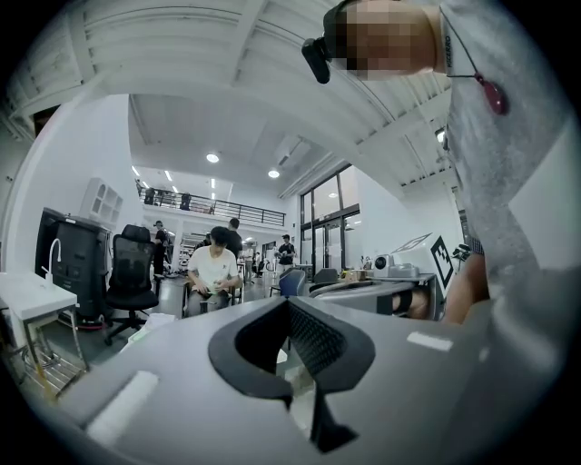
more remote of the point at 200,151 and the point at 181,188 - The point at 181,188.
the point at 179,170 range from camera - 527cm.
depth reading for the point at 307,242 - 642cm.
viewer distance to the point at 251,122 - 410cm.
